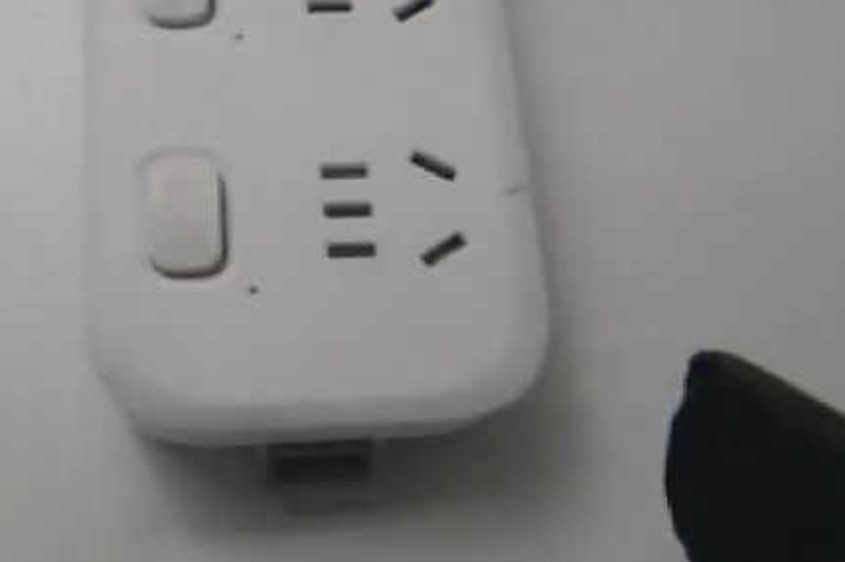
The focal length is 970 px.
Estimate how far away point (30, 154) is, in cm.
17.9
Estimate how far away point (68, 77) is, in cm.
18.4
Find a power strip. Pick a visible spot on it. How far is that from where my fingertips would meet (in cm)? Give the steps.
Where the fingertips would meet: at (324, 459), depth ≈ 12.0 cm
Power strip: at (314, 306), depth ≈ 14.3 cm
Ahead = object depth - fingertip depth = 14.3 - 12.0 = 2.3 cm
Right of the fingertips ≈ -0.1 cm
Down from the fingertips ≈ -1.6 cm
Total distance = sqrt(ahead^2 + right^2 + down^2) = sqrt(2.3^2 + (-0.1)^2 + (-1.6)^2) = 2.8 cm
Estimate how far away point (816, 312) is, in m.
0.175
